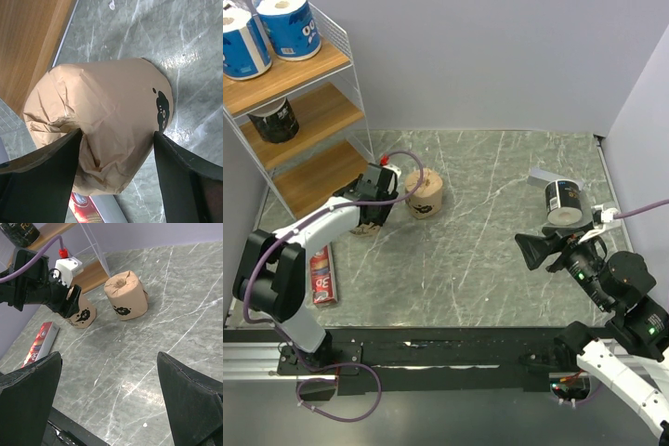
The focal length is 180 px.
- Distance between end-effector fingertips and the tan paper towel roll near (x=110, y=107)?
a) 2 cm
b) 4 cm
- b) 4 cm
